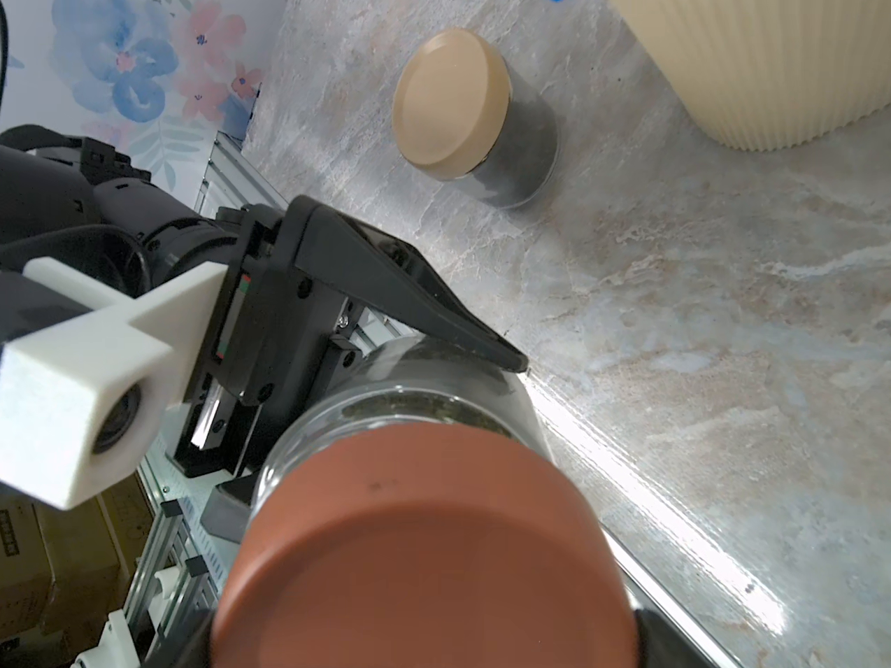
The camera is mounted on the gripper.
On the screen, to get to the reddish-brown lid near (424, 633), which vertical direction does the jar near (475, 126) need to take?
Down.
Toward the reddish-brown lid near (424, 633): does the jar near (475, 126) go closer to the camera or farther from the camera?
Closer.
